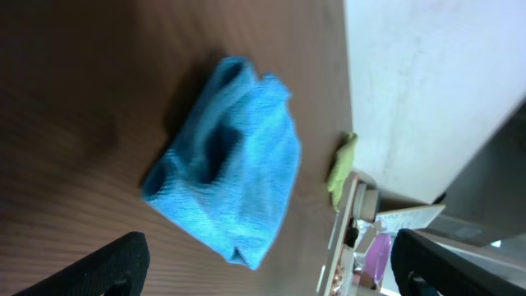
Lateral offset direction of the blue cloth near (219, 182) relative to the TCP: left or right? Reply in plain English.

From what I can see, left.

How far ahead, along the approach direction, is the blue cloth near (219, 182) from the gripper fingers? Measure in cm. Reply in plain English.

Around 4.8 centimetres to go.

